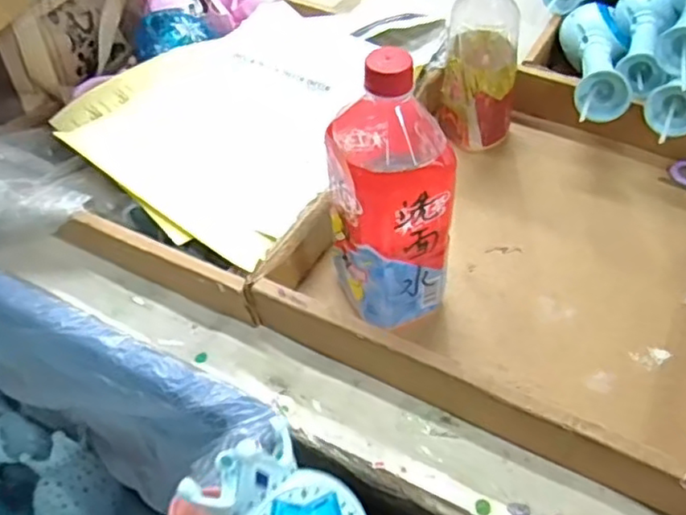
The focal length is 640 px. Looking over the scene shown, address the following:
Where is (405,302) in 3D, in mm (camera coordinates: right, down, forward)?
(49, 35, 490)

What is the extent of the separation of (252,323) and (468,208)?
0.225 m

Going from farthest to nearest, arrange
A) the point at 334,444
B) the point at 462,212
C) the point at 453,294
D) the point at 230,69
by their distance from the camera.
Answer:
1. the point at 230,69
2. the point at 462,212
3. the point at 453,294
4. the point at 334,444

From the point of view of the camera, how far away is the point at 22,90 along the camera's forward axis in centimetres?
63.7

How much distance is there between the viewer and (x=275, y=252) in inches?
20.33

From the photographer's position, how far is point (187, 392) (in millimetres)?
468

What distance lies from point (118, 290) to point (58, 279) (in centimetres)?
5.5

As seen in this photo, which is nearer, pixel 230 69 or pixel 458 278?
pixel 458 278

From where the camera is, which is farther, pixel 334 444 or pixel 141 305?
pixel 141 305

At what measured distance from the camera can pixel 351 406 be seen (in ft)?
1.601

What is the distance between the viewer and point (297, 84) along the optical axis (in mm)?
648

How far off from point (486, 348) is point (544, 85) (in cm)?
31.2

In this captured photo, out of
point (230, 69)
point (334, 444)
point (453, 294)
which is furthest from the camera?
point (230, 69)

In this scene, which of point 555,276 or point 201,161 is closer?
point 555,276

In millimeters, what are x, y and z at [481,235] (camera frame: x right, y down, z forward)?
(126, -20, 576)

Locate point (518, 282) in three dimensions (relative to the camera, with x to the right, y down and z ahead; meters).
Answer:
(0.151, 0.021, 0.543)

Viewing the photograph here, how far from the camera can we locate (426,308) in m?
0.505

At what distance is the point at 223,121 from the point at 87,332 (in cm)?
23.4

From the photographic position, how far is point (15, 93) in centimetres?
64.1

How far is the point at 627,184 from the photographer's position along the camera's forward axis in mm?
598

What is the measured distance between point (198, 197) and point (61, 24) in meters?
0.228

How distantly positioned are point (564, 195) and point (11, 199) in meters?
0.484

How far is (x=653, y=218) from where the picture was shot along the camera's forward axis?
1.875 ft
